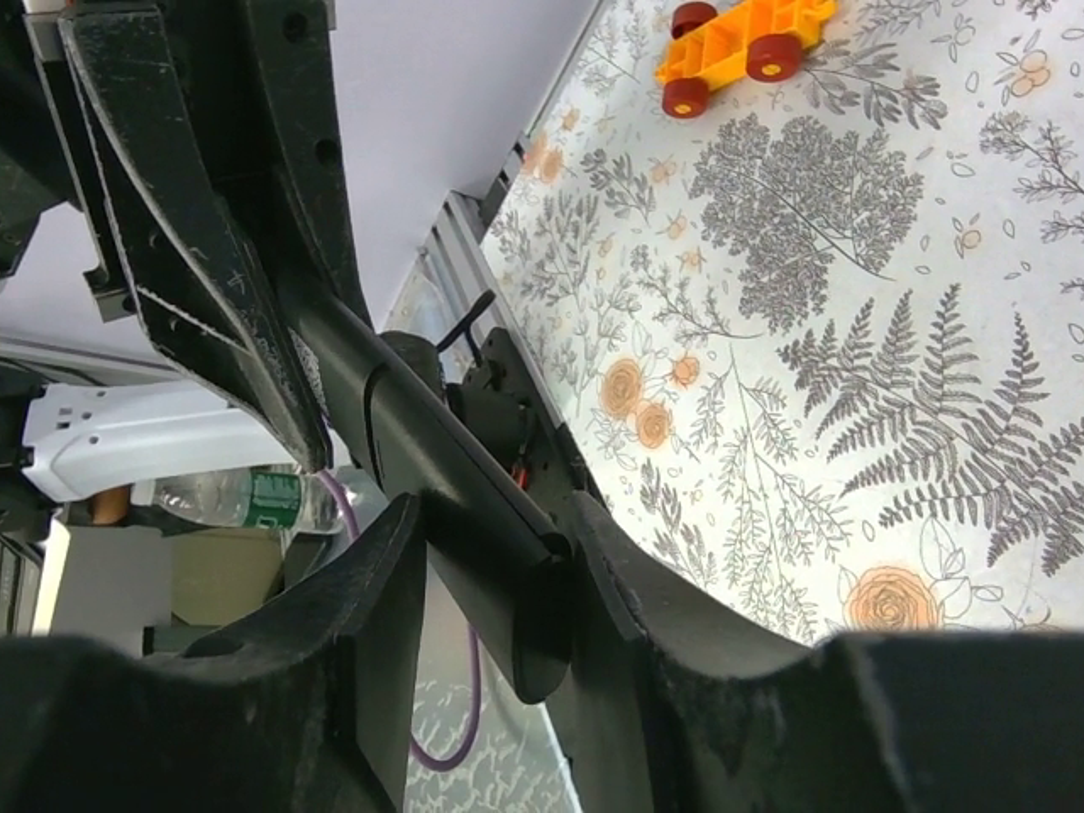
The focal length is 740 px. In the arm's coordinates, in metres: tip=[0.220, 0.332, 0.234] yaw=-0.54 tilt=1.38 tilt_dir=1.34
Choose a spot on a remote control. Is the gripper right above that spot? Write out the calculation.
Remote control: at (453, 492)
Going straight down, the gripper lands at: (1030, 571)
Error right in the picture ≈ 0.007 m (measured parallel to the ground, though from here the point appears left of the landing spot)
Error up in the picture ≈ 0.000 m
Picture right, in the arm's axes = (cos(yaw), sin(yaw)) = (cos(-0.54), sin(-0.54)) = (0.858, -0.514)
Picture up, in the arm's axes = (-sin(yaw), cos(yaw)) = (0.514, 0.858)
Move = error right × picture right + error up × picture up = 0.007 × (0.858, -0.514) + 0.000 × (0.514, 0.858) = (0.006, -0.004) m
Goal = tip + move = (0.220, 0.332) + (0.006, -0.004) = (0.226, 0.328) m
Distance to move = √(0.006² + (-0.004)²) = 0.007 m
Lined up (within 0.02 m)? 0.007 < 0.02, so yes
